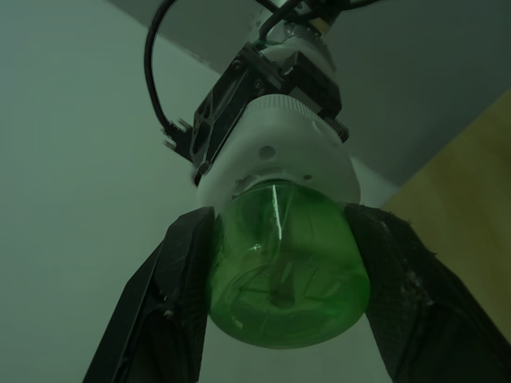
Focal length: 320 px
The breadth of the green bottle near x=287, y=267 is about 3.8 cm.
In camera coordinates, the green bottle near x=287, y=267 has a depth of 7.4 cm.
